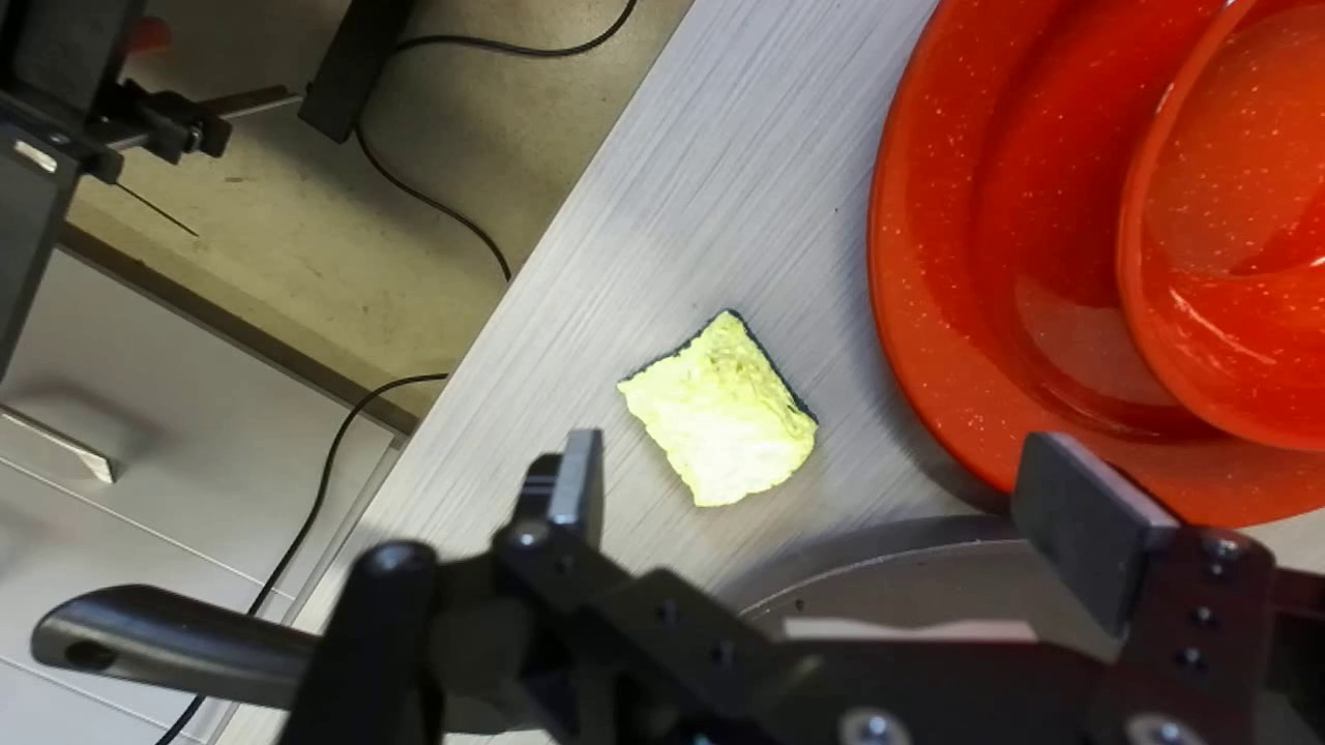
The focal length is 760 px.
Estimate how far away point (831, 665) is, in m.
0.089
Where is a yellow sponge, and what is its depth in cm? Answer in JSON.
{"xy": [710, 399], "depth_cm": 27.6}
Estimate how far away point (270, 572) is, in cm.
93.1
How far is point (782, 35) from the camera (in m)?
0.241
